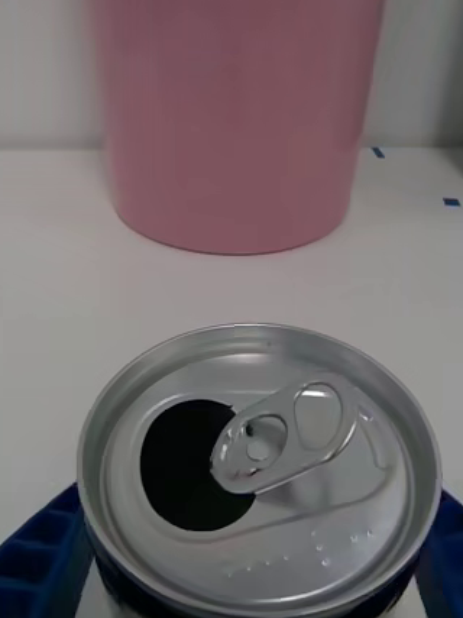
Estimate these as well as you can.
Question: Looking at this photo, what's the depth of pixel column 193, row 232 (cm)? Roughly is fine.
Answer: 31 centimeters

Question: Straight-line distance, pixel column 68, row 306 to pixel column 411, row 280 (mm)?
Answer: 178 millimeters

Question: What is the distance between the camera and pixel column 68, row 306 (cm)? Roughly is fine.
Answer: 28 centimeters

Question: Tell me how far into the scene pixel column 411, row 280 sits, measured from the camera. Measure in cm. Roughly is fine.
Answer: 30 centimeters

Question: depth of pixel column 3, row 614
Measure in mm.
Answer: 94 millimeters

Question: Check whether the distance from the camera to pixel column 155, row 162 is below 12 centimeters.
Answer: No

